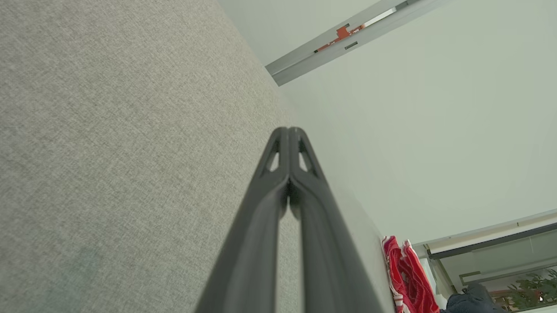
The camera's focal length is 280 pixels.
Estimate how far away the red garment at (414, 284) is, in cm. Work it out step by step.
Real size ≈ 7.4 cm
Endpoints: (391, 289), (428, 282)
Size in pixels = √((428 − 391)² + (289 − 282)²) = 38 px
Depth = focal length × real size / size in pixels = 280 × 7.4 / 38 = 54.5 cm
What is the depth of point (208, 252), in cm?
20.9
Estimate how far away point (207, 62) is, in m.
0.305
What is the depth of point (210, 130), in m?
0.263
